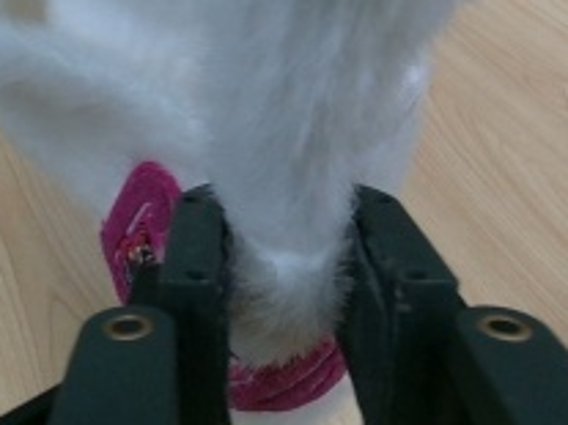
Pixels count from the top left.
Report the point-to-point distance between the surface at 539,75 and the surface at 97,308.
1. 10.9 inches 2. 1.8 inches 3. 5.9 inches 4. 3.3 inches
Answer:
1
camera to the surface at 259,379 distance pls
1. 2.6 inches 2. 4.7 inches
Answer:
2
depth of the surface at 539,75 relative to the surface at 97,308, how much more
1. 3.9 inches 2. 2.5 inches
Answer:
1
